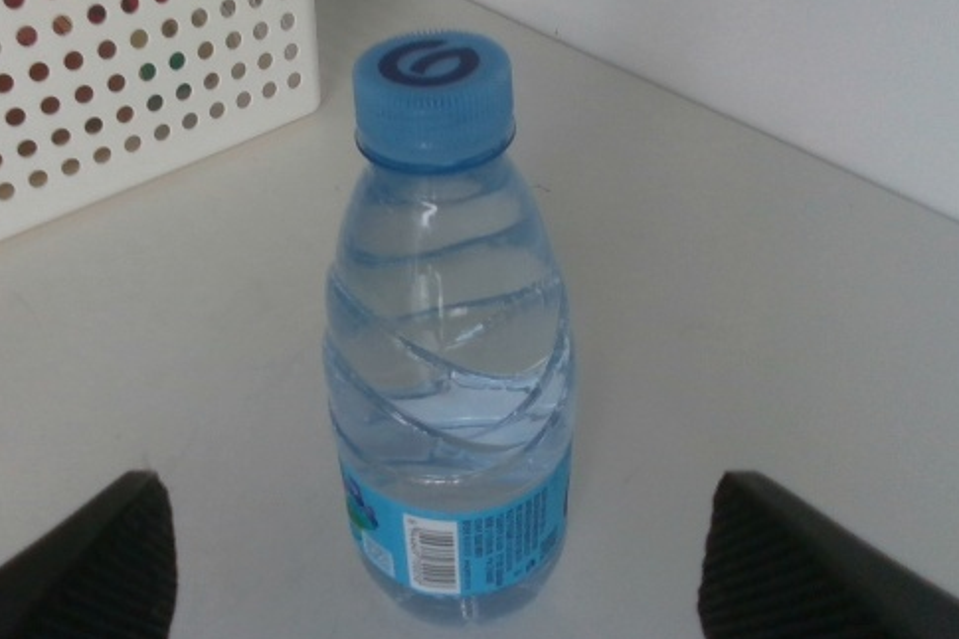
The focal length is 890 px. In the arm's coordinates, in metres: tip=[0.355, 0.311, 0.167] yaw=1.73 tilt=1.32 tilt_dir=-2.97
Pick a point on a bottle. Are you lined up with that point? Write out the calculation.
Bottle: pixel (449, 361)
Spot straight below the gripper: below the image
Error right in the image ~ 0.004 m
Error up in the image ~ 0.074 m
Image right, in the arm's axes = (cos(yaw), sin(yaw)) = (cos(1.73), sin(1.73)) = (-0.159, 0.987)
Image up, in the arm's axes = (-sin(yaw), cos(yaw)) = (-0.987, -0.159)
Move = error right * image right + error up * image up = 0.004 * (-0.159, 0.987) + 0.074 * (-0.987, -0.159) = (-0.074, -0.008) m
Target = tip + move = (0.355, 0.311) + (-0.074, -0.008) = (0.281, 0.303) m
Distance to move = sqrt((-0.074)**2 + (-0.008)**2) = 0.074 m
Lined up (within 0.02 m)? 0.074 >= 0.02, so no
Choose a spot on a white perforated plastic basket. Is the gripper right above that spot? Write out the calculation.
White perforated plastic basket: pixel (6, 74)
Spot straight below the gripper: below the image
Error right in the image ~ -0.176 m
Error up in the image ~ 0.289 m
Image right, in the arm's axes = (cos(yaw), sin(yaw)) = (cos(1.73), sin(1.73)) = (-0.159, 0.987)
Image up, in the arm's axes = (-sin(yaw), cos(yaw)) = (-0.987, -0.159)
Move = error right * image right + error up * image up = -0.176 * (-0.159, 0.987) + 0.289 * (-0.987, -0.159) = (-0.257, -0.220) m
Target = tip + move = (0.355, 0.311) + (-0.257, -0.220) = (0.098, 0.091) m
Distance to move = sqrt((-0.257)**2 + (-0.220)**2) = 0.338 m
Lined up (within 0.02 m)? 0.338 >= 0.02, so no
